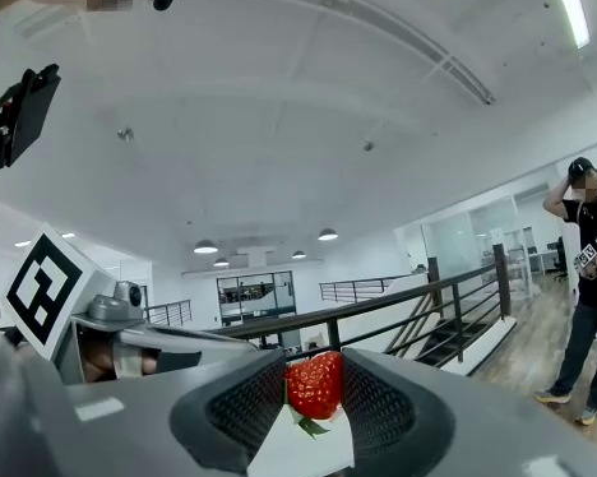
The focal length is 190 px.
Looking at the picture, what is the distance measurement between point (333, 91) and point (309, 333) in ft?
29.136

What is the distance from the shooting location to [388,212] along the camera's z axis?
14.737 feet

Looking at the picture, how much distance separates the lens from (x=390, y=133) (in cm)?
318.6

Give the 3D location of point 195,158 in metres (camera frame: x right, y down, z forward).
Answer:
(-1.880, -1.469, 3.259)

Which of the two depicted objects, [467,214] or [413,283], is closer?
[413,283]

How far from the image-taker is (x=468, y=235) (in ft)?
13.216

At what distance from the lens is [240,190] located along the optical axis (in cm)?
439.4

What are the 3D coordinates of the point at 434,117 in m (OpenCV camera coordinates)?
(2.346, -2.230, 2.687)

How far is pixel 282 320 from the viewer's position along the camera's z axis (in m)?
1.013

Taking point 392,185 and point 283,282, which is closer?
point 392,185

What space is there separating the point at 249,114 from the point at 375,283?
5.100m

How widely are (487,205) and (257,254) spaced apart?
24.238 feet

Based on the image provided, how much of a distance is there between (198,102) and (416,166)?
4.089 metres

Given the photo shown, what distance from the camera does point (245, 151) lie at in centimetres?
336.2

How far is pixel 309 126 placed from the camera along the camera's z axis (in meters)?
3.035

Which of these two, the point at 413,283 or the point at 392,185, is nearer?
the point at 413,283

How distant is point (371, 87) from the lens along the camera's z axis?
2.287 meters

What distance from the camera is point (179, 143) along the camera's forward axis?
2.846 meters

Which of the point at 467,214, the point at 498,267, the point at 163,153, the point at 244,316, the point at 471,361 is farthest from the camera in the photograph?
the point at 244,316

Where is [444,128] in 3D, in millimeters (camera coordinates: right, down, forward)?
(2674, -2168, 2812)

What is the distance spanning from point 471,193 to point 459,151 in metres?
0.801

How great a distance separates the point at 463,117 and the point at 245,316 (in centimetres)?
887.5

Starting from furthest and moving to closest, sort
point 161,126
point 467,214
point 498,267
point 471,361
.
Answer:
point 467,214
point 161,126
point 498,267
point 471,361
